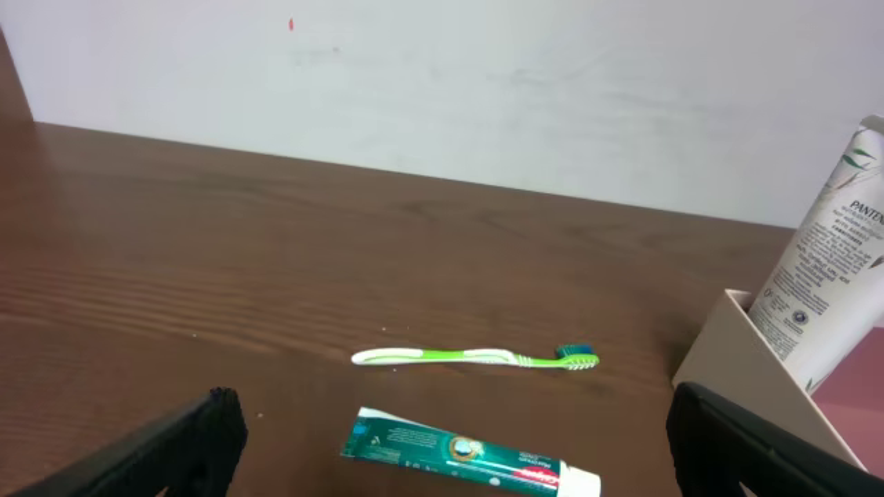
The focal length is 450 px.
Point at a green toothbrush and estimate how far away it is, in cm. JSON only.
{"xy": [578, 358], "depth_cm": 34.9}
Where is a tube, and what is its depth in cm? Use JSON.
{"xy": [391, 441], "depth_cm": 26.0}
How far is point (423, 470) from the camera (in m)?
0.256
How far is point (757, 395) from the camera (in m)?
0.252
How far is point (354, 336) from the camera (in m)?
0.342
